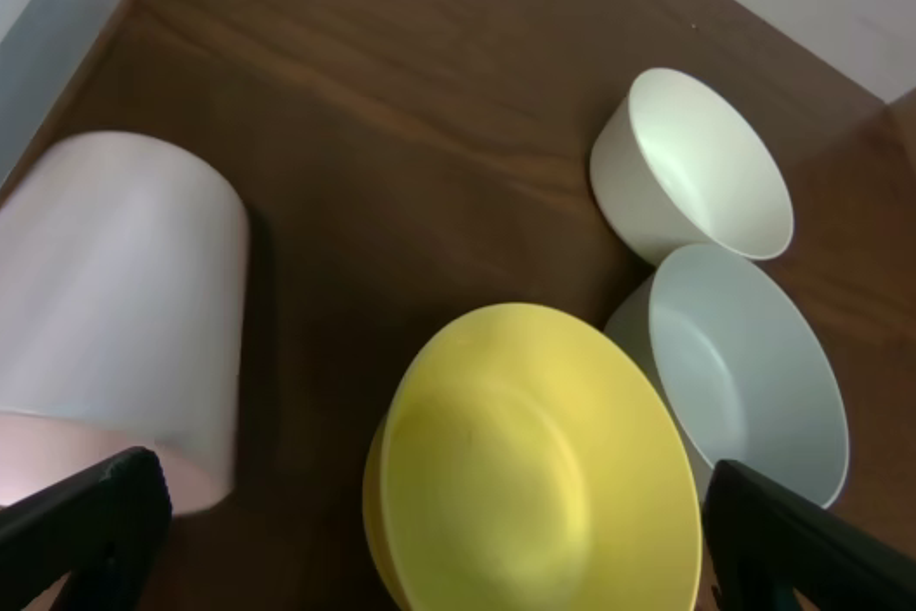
**Along the approach vector, what's the offset from the TCP to the white cup at pixel column 684, row 170? Report lengths in metres. Tell me briefly.**
Something like 0.281 metres.

**Is it a move to the right to line the TCP up with the white cup at pixel column 684, row 170? (yes/no)**
yes

**How far left or right of the fingertips is the yellow bowl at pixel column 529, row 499? Report lengths in metres. Reply in plain English.**
0.039 metres to the right to line up with the yellow bowl.

**remaining end effector advance to the yellow bowl? Report lengths in metres. Tell me briefly.**
Roughly 0.092 metres.

